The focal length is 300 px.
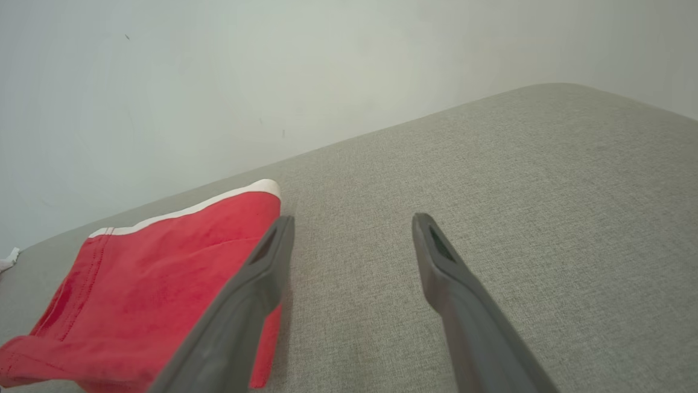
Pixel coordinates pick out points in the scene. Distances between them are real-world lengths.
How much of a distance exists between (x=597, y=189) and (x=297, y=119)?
0.52m

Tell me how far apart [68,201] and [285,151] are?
521 mm

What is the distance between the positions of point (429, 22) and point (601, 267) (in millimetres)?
512

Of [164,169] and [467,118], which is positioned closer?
[467,118]

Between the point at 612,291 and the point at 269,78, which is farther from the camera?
the point at 269,78

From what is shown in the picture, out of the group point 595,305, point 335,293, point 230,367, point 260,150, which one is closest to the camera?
point 230,367

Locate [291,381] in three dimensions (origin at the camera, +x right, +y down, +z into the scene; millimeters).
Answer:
(-33, 106, 163)

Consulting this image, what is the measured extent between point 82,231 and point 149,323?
1.362 ft

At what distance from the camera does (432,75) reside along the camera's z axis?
1.879 ft

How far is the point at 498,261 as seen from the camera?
183 millimetres

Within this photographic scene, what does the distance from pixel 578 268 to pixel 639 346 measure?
0.162ft

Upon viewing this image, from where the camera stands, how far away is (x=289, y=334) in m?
0.19

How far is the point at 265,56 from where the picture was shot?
0.56 m

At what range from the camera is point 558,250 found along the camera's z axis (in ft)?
0.58

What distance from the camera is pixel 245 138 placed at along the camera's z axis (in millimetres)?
625

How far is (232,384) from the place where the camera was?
6.0cm

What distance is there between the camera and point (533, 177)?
236 millimetres

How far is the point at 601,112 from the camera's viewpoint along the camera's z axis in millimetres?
302

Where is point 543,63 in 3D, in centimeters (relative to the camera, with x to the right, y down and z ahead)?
(38.0, -26.2, 56.2)

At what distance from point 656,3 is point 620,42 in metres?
0.09

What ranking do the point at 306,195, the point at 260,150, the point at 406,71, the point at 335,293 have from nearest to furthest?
the point at 335,293 < the point at 306,195 < the point at 406,71 < the point at 260,150

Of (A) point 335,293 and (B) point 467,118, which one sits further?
(B) point 467,118

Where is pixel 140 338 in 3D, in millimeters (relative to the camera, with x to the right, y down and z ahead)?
(-126, 85, 174)
